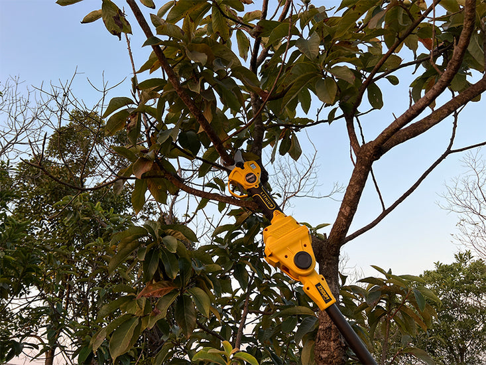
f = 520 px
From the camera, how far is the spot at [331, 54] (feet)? 5.1 feet
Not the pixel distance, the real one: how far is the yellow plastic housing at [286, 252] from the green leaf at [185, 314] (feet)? 1.2 feet
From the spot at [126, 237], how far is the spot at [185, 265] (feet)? 0.7 feet
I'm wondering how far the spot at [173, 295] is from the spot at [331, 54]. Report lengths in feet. 2.9 feet
